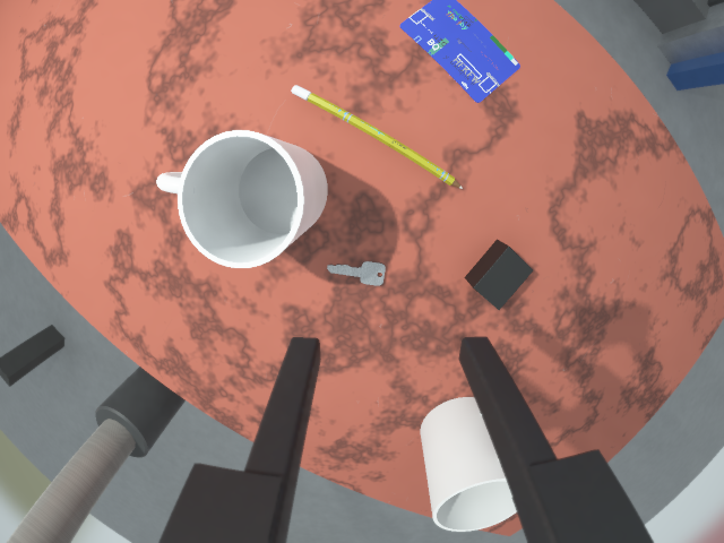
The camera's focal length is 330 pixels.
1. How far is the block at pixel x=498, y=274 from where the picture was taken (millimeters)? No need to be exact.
Approx. 228 mm
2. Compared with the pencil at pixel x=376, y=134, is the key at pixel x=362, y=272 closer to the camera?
Nope
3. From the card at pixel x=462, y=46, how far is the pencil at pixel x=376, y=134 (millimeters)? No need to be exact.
Approx. 100 mm
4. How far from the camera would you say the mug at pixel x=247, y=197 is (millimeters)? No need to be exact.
Approx. 240 mm
